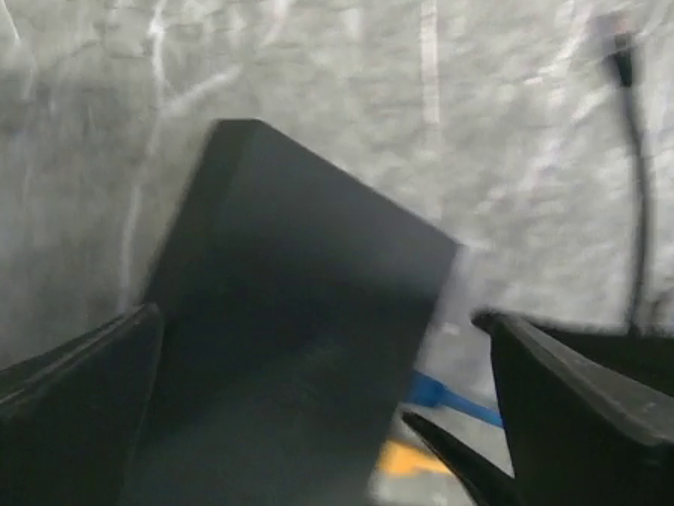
The spot at pixel x=476, y=172 sits 25.6 cm from the camera.
The spot at pixel x=239, y=320 and the spot at pixel x=476, y=172 are 13.7 cm apart.
Measured from the camera, the farther of the spot at pixel x=270, y=417 and the spot at pixel x=11, y=417 is the spot at pixel x=270, y=417.
Going straight from the spot at pixel x=11, y=417 to the spot at pixel x=270, y=417 covers 9.9 cm.
The Euclidean distance from the spot at pixel x=613, y=426 to the spot at pixel x=274, y=149 measures 11.3 cm.
Out of the spot at pixel x=623, y=414 and the spot at pixel x=274, y=149, closest to the camera is the spot at pixel x=623, y=414.
The z-distance from the camera to the spot at pixel x=239, y=320 is 16.5 cm.
The spot at pixel x=613, y=426 sits 8.0 cm from the camera.
